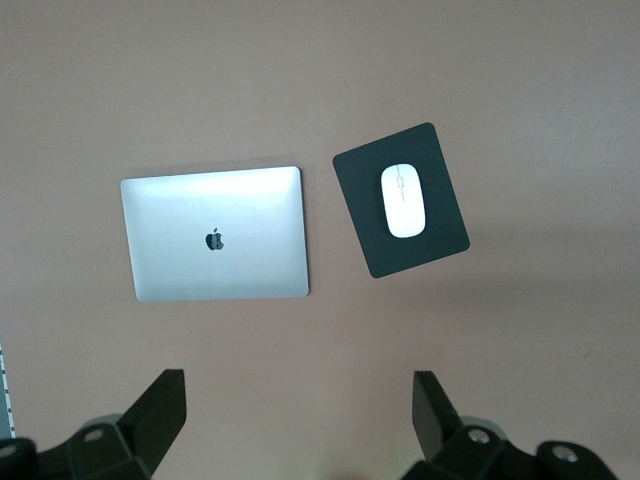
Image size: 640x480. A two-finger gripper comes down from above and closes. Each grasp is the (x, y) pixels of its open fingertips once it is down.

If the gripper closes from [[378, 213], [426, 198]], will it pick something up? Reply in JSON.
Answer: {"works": true}

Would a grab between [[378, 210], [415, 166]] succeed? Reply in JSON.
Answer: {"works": true}

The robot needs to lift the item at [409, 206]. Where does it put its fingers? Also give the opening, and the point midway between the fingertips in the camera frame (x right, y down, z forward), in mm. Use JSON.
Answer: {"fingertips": [[377, 205], [426, 196]], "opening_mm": 77, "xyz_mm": [123, -68, 604]}

